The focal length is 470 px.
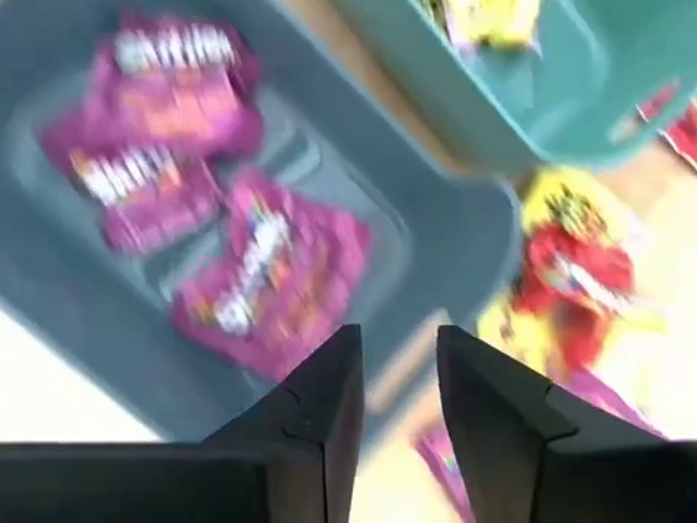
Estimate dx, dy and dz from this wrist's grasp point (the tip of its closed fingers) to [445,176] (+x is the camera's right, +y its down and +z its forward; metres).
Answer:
(0.026, -0.055, 0.084)

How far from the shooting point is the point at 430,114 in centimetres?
23.0

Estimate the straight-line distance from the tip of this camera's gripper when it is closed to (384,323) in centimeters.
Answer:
11.0

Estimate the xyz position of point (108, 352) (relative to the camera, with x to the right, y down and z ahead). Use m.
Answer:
(-0.081, 0.031, 0.161)

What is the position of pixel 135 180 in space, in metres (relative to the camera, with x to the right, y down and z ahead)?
(-0.094, -0.036, 0.210)

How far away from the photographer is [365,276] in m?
0.233

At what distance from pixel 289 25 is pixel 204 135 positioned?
0.059 meters

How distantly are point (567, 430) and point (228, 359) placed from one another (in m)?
0.182

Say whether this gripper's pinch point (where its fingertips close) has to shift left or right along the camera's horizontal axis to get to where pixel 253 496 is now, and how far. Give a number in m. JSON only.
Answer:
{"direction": "left", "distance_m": 0.021}

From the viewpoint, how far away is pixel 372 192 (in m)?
0.235

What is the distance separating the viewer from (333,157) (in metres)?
0.233

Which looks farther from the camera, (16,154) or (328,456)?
(16,154)

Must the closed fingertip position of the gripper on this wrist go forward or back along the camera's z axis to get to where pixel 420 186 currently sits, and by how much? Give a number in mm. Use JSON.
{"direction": "forward", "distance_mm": 100}

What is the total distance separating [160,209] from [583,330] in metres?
0.210

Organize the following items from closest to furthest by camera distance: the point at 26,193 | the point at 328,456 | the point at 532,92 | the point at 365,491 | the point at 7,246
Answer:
the point at 328,456
the point at 7,246
the point at 26,193
the point at 365,491
the point at 532,92

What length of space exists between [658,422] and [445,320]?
18.6 centimetres

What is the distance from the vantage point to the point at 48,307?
15.5 centimetres

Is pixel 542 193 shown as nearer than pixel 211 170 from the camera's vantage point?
No

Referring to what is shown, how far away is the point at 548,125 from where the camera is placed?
0.844 ft

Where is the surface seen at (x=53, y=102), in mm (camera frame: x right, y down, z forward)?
(-130, -70, 211)

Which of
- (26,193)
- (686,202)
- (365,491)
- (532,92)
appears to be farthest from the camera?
(686,202)

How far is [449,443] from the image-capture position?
0.239 meters

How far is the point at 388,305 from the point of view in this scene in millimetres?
227

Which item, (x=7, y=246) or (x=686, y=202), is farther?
(x=686, y=202)

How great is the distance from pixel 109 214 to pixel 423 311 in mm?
143

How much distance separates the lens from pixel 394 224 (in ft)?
0.779
